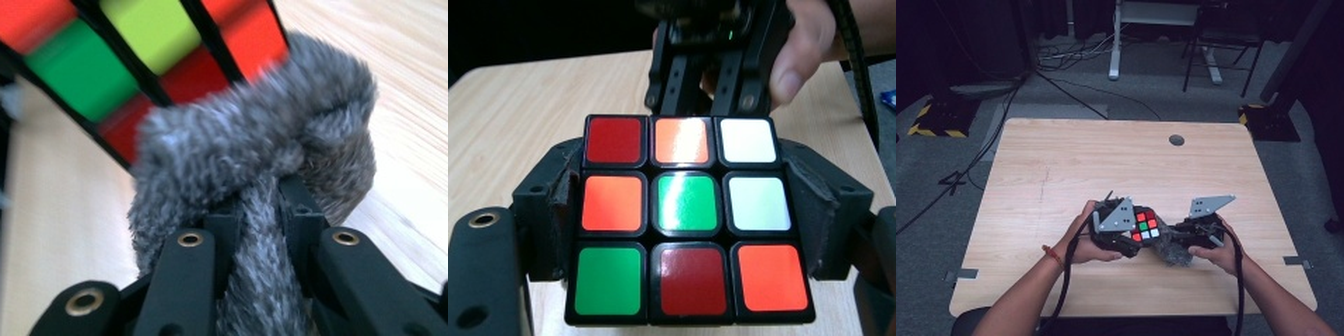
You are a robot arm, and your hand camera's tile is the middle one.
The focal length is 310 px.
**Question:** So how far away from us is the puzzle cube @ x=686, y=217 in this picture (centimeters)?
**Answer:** Its depth is about 8.3 cm.

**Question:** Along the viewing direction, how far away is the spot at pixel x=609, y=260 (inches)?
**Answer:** Estimated at 3.1 in.

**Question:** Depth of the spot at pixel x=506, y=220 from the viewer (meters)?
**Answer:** Maybe 0.067 m.

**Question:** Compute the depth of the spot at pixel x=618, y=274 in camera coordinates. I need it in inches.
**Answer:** The depth is 3.0 in.

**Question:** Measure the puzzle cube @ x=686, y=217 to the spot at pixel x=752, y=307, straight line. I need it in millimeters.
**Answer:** About 27 mm, straight-line.

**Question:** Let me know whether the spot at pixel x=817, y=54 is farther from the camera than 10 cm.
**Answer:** yep

